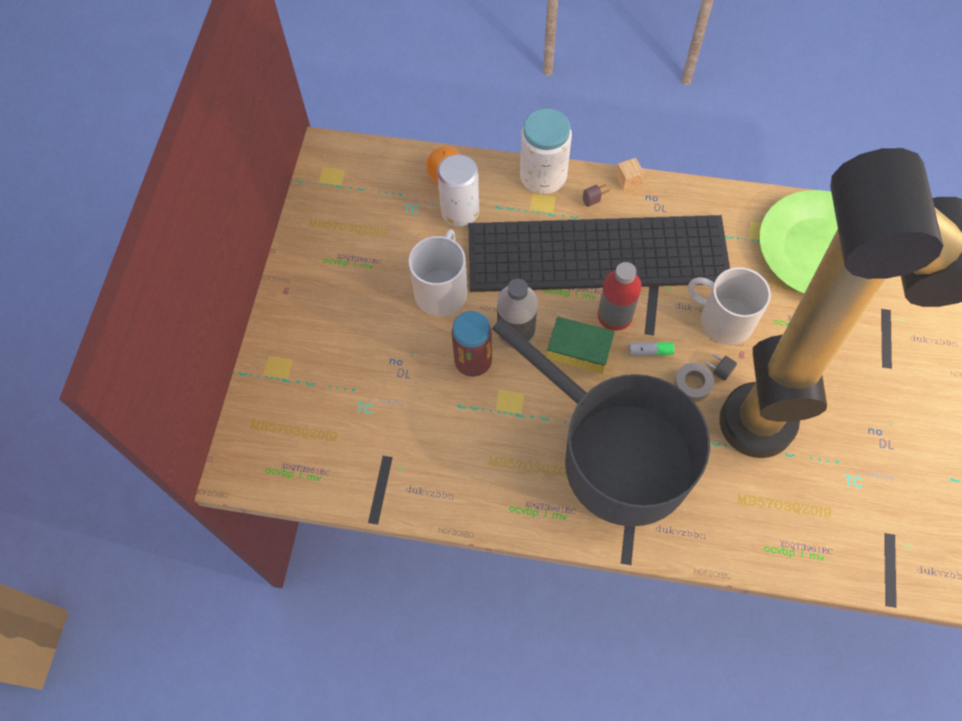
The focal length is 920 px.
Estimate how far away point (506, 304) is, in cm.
139.8
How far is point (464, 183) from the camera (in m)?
1.486
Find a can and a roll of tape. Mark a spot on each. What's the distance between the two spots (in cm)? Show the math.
Can: at (458, 190), depth ~ 149.3 cm
Roll of tape: at (698, 372), depth ~ 145.9 cm
Offset across the image ~ 48.0 cm
Depth offset = 149.3 - 145.9 = 3.4 cm
Straight-line distance = sqrt(offset across the image**2 + depth offset**2) = sqrt(48.0**2 + 3.4**2) = 48.1 cm
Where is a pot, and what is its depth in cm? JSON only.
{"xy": [627, 441], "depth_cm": 142.3}
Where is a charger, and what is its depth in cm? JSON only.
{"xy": [723, 367], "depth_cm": 145.0}
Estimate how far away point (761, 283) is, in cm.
143.9
